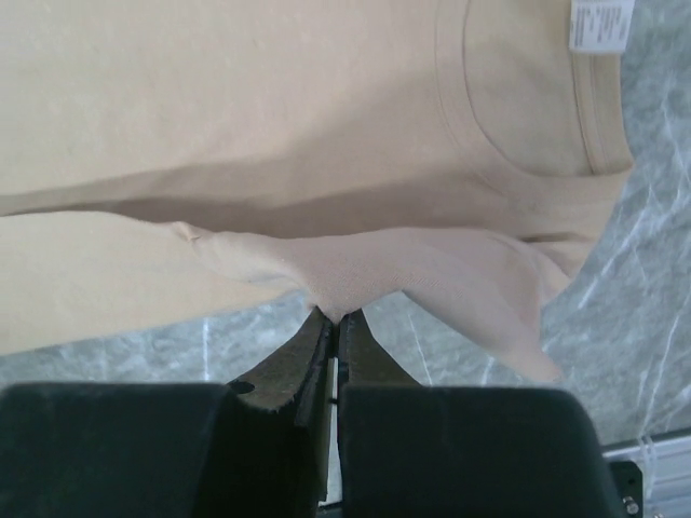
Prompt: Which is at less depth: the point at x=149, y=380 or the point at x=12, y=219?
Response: The point at x=12, y=219 is closer to the camera.

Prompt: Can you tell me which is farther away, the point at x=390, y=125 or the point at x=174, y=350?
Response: The point at x=174, y=350 is farther.

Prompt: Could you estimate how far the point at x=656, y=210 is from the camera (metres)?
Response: Around 0.289 m.

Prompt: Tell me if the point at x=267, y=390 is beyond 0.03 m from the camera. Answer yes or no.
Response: yes

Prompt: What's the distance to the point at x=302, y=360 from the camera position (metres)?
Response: About 0.090 m.

